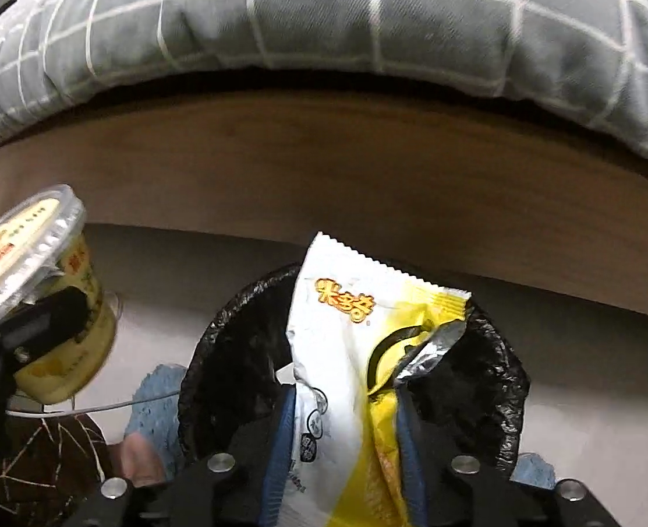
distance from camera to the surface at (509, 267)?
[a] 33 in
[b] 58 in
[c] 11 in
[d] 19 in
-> c
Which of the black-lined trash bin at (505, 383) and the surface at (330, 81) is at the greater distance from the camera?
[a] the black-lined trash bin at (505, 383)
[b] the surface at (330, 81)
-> a
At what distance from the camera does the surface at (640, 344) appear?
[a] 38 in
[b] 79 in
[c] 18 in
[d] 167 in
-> c
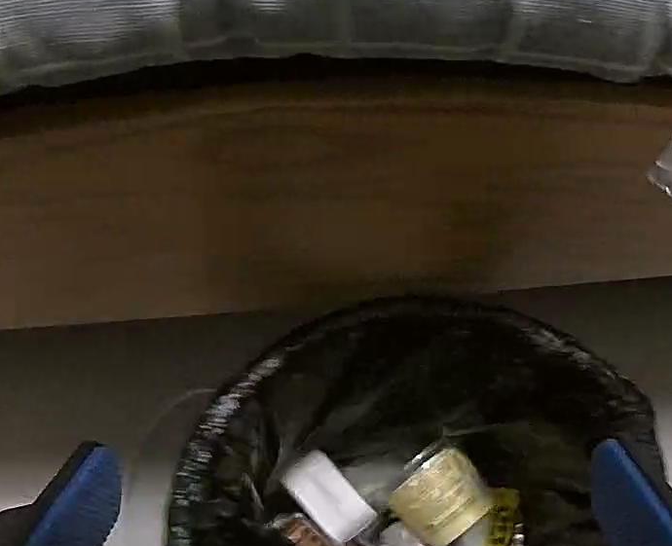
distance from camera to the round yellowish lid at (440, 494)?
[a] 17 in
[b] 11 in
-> a
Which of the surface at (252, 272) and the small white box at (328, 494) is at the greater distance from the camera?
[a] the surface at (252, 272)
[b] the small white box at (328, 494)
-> b
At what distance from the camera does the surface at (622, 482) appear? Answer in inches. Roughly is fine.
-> 4 in
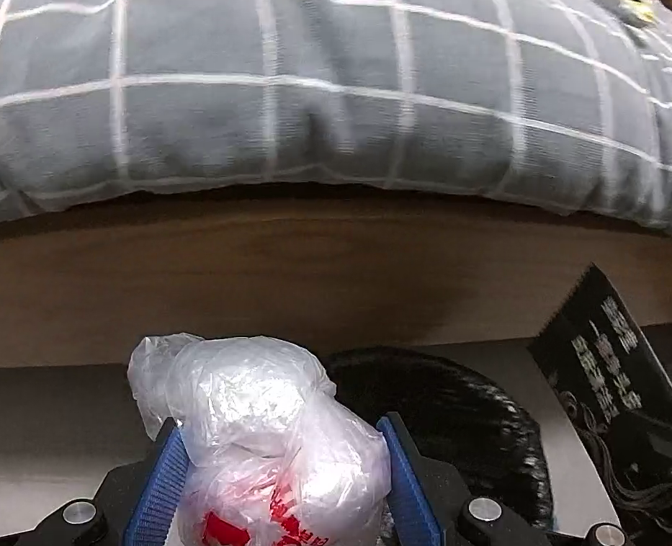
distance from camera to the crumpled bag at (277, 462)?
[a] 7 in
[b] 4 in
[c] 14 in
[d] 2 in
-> b
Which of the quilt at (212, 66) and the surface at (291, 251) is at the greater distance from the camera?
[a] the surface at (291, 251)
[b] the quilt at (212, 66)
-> a
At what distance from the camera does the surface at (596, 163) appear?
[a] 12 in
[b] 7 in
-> b
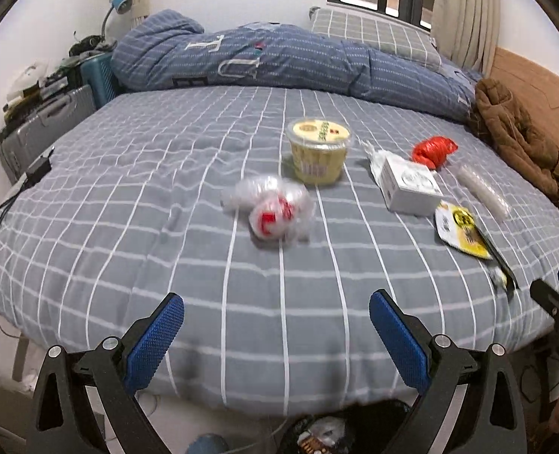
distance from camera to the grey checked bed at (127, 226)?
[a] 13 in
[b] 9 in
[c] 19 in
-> b
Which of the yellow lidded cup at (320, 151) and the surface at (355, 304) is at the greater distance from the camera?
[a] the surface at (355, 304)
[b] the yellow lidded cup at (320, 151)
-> b
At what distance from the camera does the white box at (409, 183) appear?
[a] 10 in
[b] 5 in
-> a
